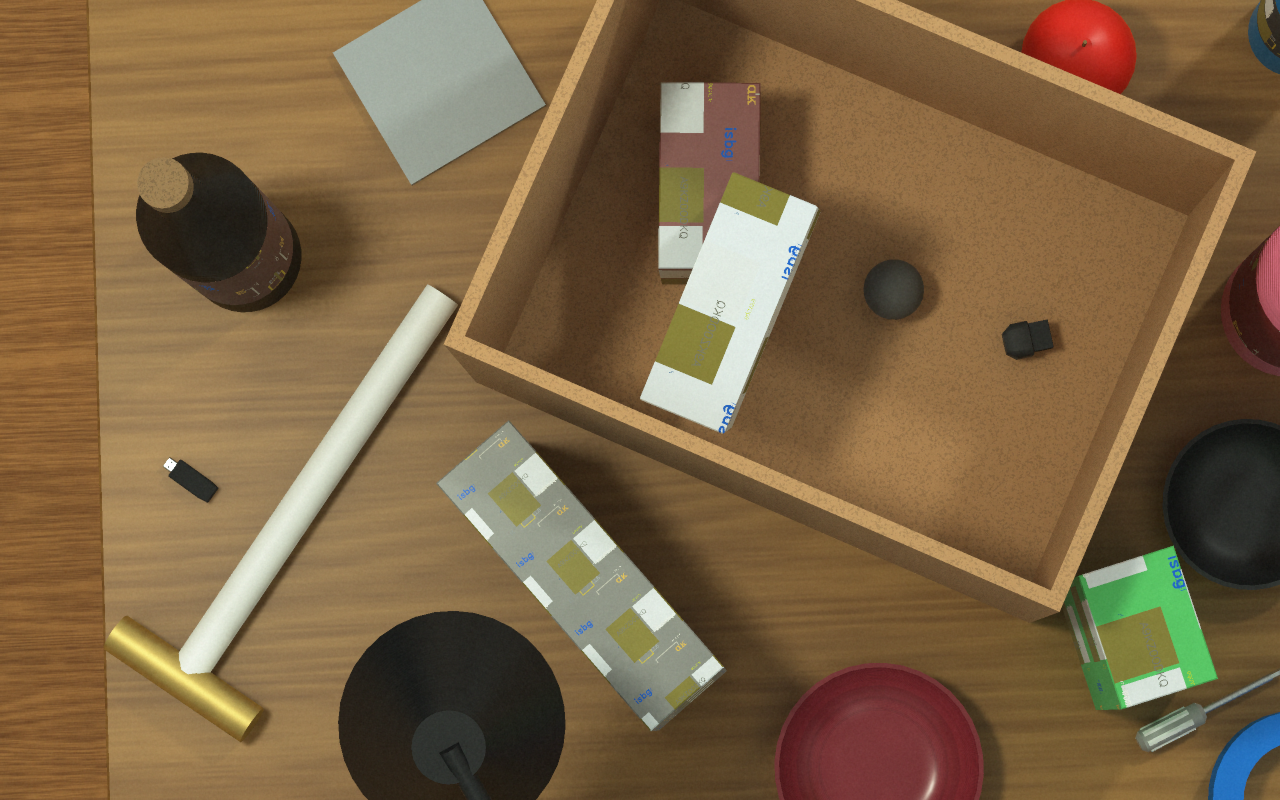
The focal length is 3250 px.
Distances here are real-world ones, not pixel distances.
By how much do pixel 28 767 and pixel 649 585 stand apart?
3.522 feet

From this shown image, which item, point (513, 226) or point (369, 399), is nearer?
point (513, 226)

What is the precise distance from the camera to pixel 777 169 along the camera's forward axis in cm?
217.5

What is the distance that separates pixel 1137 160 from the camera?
6.768 ft

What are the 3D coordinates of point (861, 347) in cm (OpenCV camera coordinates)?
(14.7, -3.5, 216.1)

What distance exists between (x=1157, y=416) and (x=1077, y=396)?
5.5 cm

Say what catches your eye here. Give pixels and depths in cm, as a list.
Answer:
- plug [1027, 339]: 213.8 cm
- bowl [1228, 504]: 214.1 cm

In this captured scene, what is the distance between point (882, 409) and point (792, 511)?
0.123m

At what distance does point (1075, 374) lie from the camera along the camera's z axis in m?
2.154

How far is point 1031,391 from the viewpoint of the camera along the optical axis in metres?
2.154

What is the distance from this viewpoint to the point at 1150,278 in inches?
84.98

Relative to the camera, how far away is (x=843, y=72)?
218.0 centimetres

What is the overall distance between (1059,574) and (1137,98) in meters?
0.402

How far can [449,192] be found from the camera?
218.5 centimetres

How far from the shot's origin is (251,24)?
7.223 ft

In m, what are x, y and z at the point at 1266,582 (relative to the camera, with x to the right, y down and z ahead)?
(0.407, 0.119, 2.114)

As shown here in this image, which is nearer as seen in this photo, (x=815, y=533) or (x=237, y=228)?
(x=237, y=228)
